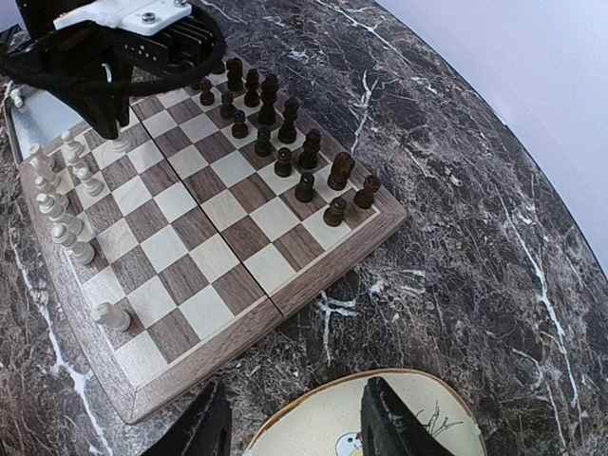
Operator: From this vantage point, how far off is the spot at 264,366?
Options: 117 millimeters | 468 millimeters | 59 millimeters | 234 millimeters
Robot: 234 millimeters
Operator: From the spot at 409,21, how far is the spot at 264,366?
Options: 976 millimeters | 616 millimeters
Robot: 616 millimeters
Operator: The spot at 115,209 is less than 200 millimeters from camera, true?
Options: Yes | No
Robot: No
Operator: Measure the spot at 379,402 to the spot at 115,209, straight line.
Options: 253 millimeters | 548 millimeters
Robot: 253 millimeters
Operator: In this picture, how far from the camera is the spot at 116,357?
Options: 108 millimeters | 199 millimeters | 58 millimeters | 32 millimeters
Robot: 199 millimeters
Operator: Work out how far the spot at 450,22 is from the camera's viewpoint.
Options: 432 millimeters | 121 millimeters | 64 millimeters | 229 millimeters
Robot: 432 millimeters
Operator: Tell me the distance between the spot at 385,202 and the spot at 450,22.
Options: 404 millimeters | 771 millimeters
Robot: 404 millimeters
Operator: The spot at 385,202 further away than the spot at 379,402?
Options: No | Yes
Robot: Yes
